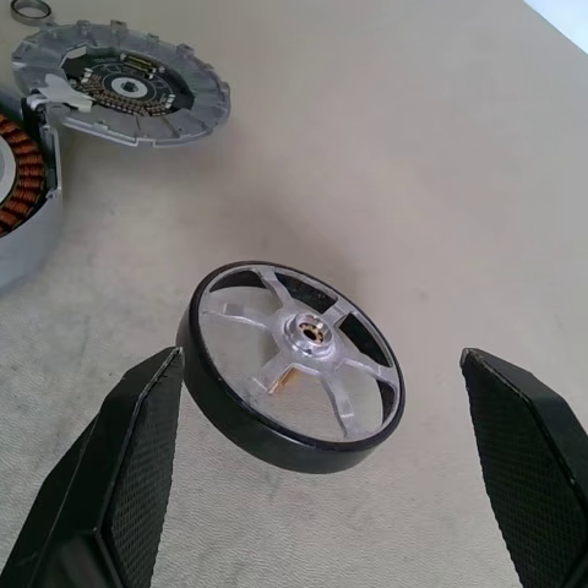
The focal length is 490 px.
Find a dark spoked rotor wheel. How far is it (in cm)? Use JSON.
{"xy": [321, 336], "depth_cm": 16.6}
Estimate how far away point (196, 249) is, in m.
0.204
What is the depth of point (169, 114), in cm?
20.7
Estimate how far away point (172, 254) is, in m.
0.200
